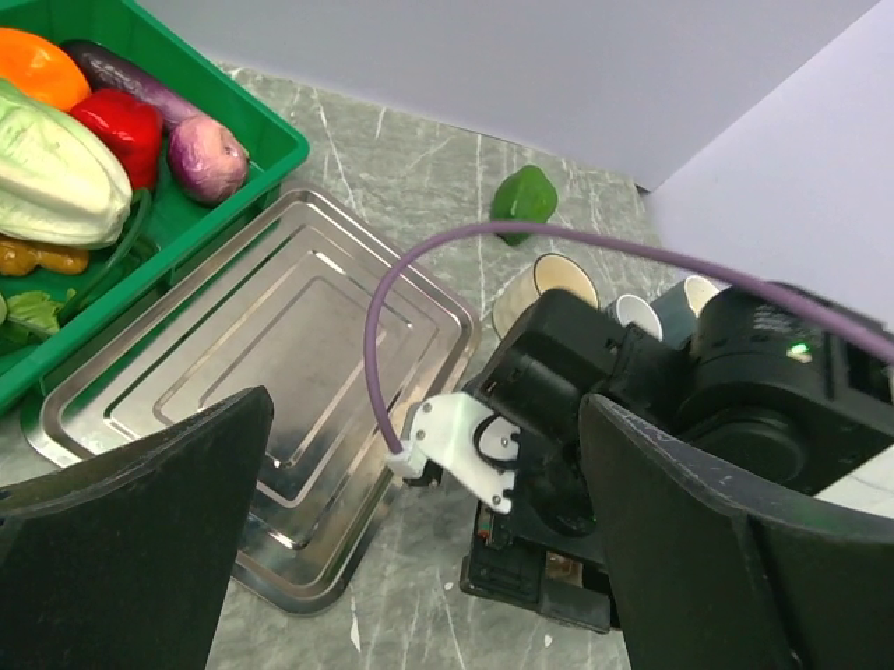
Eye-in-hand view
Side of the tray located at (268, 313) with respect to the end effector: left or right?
Left.
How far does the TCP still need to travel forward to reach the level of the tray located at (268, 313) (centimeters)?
24.6 cm.
